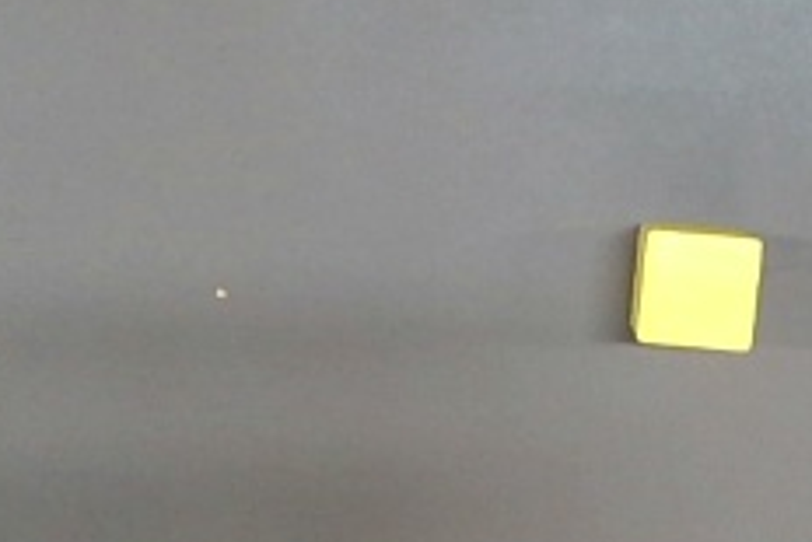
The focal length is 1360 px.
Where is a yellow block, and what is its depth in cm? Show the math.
Location: (694, 274)
Edge pixels: (634, 282), (756, 293)
Apparent size = √((756 − 634)² + (293 − 282)²) = 122 px
True size ≈ 5.2 cm
Distance from the camera = focal length × true size / apparent size = 1360 × 5.2 / 122 = 58.0 cm
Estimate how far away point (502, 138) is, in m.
0.625
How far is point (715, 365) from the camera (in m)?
0.633
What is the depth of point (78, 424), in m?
0.646
